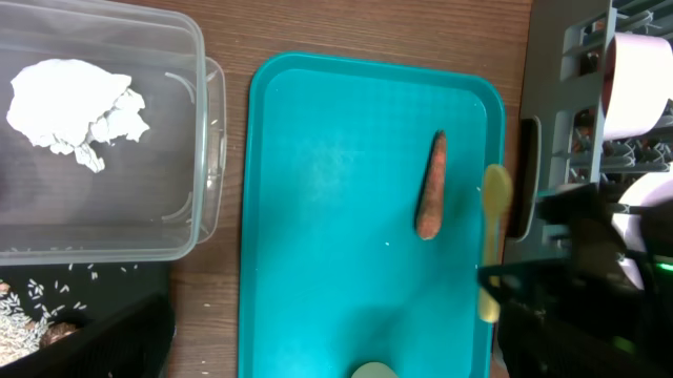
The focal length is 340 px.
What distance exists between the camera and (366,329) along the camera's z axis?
1.306 feet

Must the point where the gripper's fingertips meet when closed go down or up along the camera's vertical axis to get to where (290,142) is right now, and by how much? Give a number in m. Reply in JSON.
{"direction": "up", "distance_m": 0.085}

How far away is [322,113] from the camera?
37.7 cm

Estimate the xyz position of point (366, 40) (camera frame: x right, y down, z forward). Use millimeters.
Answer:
(33, -171, 390)

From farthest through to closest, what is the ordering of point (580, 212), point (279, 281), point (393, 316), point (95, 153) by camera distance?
point (393, 316), point (279, 281), point (95, 153), point (580, 212)

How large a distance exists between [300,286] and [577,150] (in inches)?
13.26

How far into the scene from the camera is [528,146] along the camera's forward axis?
44.2cm

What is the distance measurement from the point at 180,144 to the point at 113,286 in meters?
0.15

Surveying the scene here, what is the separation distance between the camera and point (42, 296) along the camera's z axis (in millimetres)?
321

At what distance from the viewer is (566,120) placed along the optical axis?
38.1cm

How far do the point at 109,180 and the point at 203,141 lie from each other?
147mm

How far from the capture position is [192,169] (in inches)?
13.77

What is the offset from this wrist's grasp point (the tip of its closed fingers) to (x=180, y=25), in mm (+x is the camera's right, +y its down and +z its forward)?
(-116, -156, 158)

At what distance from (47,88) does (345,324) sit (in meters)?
0.36

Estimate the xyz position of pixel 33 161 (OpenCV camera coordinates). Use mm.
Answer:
(-285, -27, 317)

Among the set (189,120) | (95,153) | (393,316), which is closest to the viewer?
(95,153)

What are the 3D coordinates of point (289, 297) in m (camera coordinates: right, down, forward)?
(-0.052, 0.119, 0.376)

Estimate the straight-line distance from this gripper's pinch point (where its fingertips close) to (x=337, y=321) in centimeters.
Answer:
31.7

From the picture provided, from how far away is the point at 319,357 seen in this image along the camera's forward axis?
38.6cm

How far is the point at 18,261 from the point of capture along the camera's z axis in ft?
0.77

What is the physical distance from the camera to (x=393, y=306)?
40.5 cm

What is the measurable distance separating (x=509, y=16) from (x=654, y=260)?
0.36 metres

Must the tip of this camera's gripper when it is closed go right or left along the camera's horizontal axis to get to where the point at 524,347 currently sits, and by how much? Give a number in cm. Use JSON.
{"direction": "right", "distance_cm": 4.7}

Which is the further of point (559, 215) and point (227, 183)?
point (227, 183)

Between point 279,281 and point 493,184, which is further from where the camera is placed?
point 493,184

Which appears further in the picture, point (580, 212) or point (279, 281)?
point (279, 281)

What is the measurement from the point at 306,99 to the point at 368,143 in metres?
0.09
